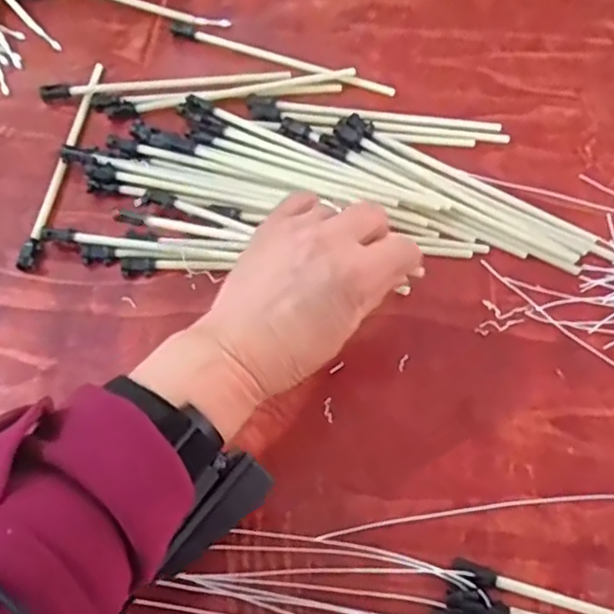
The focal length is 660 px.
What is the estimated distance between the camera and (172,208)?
1.534ft

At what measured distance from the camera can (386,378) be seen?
16.42 inches

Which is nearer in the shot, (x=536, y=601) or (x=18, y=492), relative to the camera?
(x=18, y=492)

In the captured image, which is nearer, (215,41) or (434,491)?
(434,491)

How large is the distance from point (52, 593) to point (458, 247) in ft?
1.082

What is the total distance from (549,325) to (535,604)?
171 mm

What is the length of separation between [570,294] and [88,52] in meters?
0.430

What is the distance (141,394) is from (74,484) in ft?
0.165

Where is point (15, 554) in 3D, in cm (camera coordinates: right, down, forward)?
(-10.5, 8.9, 23.7)

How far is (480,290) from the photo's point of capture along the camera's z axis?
0.446 m

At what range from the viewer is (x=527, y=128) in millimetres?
513

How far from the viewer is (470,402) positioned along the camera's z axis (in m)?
0.411

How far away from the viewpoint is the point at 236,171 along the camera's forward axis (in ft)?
1.565

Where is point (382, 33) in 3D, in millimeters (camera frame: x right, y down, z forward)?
(64, -233, 560)

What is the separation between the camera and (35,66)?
54.5cm

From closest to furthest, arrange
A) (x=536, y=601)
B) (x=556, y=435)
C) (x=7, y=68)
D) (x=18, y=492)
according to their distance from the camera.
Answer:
(x=18, y=492)
(x=536, y=601)
(x=556, y=435)
(x=7, y=68)

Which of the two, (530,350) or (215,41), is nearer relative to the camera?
(530,350)

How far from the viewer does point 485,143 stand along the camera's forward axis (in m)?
0.502

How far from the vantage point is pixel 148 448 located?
273 mm

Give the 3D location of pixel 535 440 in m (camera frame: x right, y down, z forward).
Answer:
(0.139, 0.081, 0.401)

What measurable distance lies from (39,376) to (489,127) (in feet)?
1.215

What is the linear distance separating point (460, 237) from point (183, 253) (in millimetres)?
194

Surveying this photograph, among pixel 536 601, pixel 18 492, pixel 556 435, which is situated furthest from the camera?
pixel 556 435
